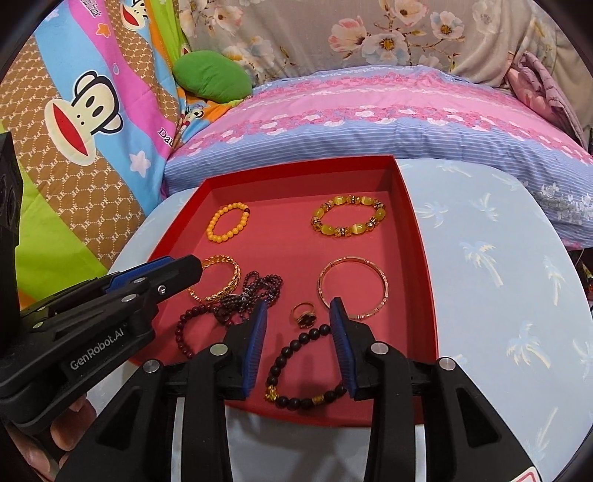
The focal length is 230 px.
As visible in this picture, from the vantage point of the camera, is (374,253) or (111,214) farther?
(111,214)

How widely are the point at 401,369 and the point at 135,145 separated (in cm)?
55.0

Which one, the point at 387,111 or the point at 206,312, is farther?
the point at 387,111

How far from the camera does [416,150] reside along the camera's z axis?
307 mm

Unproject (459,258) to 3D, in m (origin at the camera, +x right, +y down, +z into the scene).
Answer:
(0.145, 0.008, 0.169)

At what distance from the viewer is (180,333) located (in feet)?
0.597

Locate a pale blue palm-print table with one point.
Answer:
[500,278]

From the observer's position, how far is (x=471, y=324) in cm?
13.0

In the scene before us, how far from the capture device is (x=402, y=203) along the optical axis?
18.5 cm

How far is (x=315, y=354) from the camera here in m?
0.151

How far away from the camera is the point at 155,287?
0.101m

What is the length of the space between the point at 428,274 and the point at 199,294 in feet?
0.659

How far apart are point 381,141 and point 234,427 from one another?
39.8cm

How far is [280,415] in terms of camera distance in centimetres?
11.5

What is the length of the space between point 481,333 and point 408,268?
0.082 m

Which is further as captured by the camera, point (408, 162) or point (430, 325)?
point (408, 162)

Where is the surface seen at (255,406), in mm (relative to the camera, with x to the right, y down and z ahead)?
(-29, 110, 132)

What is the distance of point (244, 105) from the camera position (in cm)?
68.1
